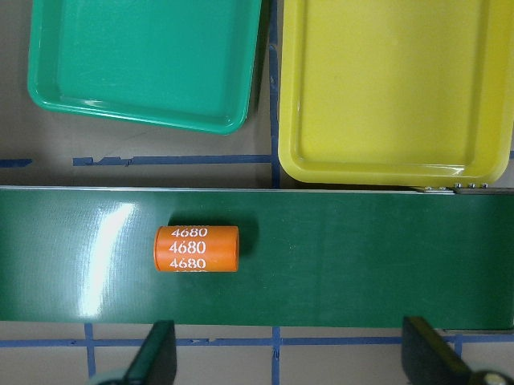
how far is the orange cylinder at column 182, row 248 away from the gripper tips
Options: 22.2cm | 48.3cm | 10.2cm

22.2cm

